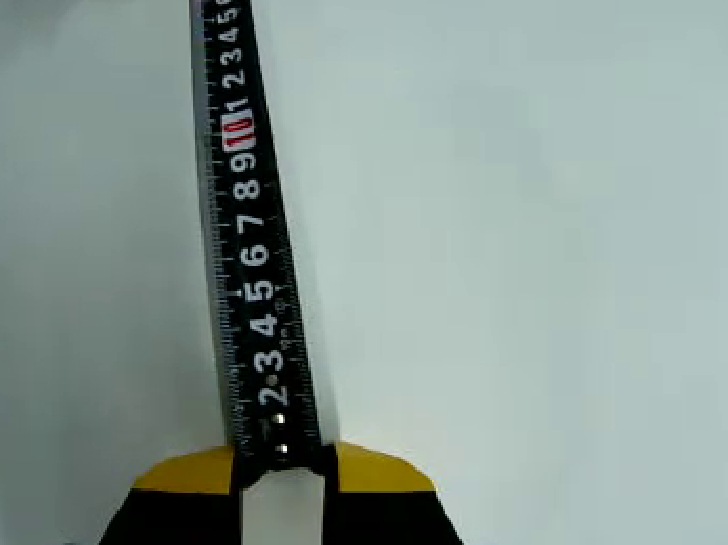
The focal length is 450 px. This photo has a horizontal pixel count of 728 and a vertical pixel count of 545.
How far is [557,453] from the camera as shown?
0.152 m

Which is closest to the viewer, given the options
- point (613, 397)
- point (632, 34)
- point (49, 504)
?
point (49, 504)

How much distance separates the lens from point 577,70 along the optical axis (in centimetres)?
17.6

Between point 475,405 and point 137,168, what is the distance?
0.465ft

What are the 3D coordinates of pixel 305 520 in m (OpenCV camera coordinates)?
(-0.016, 0.083, 0.131)

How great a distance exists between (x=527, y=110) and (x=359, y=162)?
77 millimetres

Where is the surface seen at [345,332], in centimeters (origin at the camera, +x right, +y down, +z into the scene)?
(-0.6, 1.9, 14.1)

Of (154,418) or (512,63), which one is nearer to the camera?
(154,418)

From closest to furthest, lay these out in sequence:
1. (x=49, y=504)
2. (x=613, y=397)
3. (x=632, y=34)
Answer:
(x=49, y=504), (x=613, y=397), (x=632, y=34)

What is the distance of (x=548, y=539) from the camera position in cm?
14.8

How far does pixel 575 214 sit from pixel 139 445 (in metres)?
0.180

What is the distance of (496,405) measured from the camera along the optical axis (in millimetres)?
149

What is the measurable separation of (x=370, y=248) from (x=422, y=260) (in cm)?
1.8

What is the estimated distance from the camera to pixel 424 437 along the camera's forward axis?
0.142 meters

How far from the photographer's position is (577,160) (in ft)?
0.551

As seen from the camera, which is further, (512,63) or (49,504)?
(512,63)

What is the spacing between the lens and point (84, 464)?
11.8 cm

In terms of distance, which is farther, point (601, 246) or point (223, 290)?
point (601, 246)

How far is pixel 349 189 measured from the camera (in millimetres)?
147

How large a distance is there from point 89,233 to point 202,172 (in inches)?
1.79

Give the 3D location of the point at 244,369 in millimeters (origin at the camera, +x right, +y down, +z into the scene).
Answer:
(-32, 27, 116)

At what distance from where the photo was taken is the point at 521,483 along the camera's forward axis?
148 millimetres
